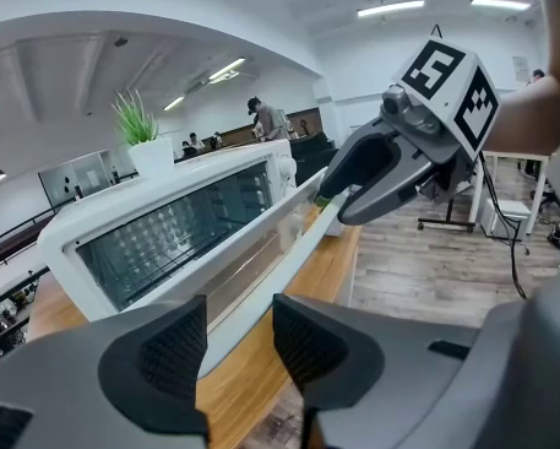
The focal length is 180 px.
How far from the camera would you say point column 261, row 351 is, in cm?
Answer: 26.1 centimeters.
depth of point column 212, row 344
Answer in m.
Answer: 0.090 meters.
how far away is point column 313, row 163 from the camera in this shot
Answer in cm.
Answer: 100.1 centimeters.
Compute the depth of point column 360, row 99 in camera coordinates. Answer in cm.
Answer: 385.2 centimeters.
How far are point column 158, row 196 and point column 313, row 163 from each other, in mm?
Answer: 943 millimeters.
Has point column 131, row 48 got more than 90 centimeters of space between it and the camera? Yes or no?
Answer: Yes.
